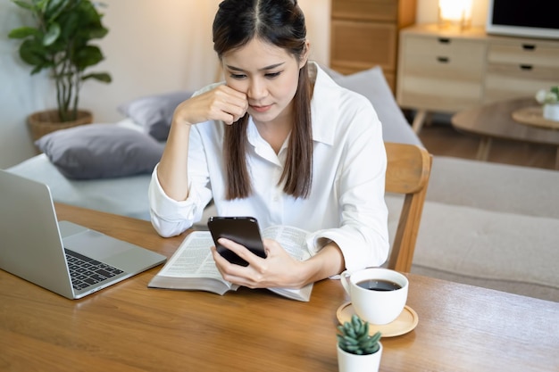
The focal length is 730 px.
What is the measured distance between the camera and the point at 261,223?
67.1 inches

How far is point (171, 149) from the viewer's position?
155 centimetres

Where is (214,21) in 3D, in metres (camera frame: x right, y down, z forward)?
(-0.13, -0.33, 1.46)

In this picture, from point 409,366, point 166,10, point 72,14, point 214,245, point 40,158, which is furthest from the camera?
point 166,10

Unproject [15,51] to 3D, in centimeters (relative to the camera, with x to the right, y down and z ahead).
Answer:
(-140, -71, 388)

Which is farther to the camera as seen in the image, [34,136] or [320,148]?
[34,136]

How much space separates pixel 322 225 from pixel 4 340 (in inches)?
29.2

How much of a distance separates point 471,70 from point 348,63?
87cm

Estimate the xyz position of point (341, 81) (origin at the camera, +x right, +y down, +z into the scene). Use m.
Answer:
(0.26, -0.44, 3.10)

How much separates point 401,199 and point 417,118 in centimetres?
243

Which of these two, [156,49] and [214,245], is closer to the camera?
[214,245]

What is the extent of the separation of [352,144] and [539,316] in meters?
0.55

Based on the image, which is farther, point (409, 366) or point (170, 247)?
point (170, 247)

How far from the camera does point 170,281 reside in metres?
1.37

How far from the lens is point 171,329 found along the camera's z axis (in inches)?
47.6

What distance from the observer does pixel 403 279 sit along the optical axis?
1188 mm

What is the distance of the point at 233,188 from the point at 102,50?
305cm

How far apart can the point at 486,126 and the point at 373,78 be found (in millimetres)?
657

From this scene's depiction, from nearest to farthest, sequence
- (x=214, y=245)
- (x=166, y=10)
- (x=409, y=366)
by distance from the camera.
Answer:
(x=409, y=366), (x=214, y=245), (x=166, y=10)

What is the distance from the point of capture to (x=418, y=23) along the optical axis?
5270 millimetres

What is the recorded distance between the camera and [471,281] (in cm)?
219

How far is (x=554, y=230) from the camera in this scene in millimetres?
2393

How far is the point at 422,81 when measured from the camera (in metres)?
5.01
